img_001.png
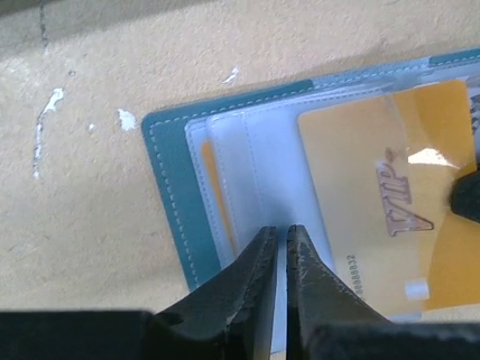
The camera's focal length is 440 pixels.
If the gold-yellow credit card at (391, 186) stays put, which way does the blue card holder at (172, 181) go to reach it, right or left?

right

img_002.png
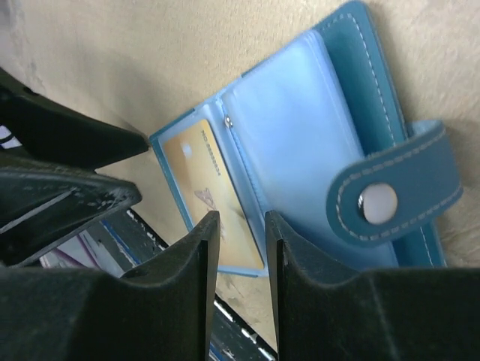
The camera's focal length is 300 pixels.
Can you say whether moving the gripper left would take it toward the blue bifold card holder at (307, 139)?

no

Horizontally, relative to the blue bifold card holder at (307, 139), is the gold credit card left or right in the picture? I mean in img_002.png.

left

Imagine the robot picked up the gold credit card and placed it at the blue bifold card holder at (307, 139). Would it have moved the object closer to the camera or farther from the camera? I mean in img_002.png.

closer

